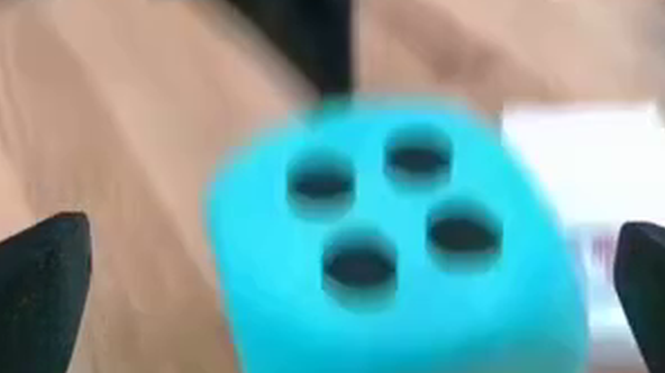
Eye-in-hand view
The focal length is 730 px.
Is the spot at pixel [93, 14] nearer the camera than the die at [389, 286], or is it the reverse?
The die at [389, 286] is in front.
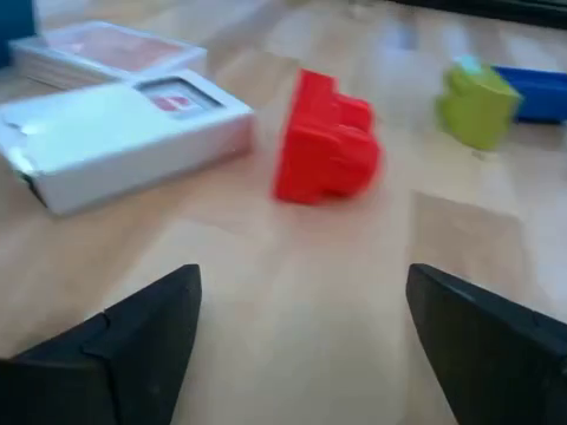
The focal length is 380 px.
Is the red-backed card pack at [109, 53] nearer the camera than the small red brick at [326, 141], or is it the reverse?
The small red brick is in front.
